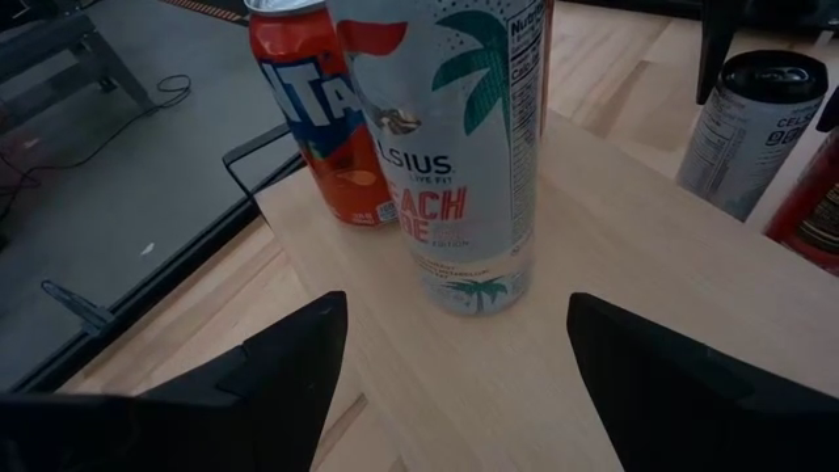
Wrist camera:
[request] If the rule is 'grab the orange aluminium can at (298, 54) unless it is closer to the camera than the white can at (443, 57)', should the orange aluminium can at (298, 54) be grabbed?
[reply] yes
[request] Would the black-topped can at (764, 102) survive a crop that discards everything to the right of the gripper?
[reply] no
[request] If the rule is 'grab the orange aluminium can at (298, 54) unless it is closer to the camera than the white can at (443, 57)', should the orange aluminium can at (298, 54) be grabbed?
[reply] yes
[request] If you numbered the white can at (443, 57) and the orange aluminium can at (298, 54) from left to right, which would get number 1: the white can at (443, 57) or the orange aluminium can at (298, 54)?
[reply] the orange aluminium can
[request] Which side of the black-topped can at (764, 102) is the midpoint between the white can at (443, 57) and the black-topped can at (764, 102), left or right?
[reply] left
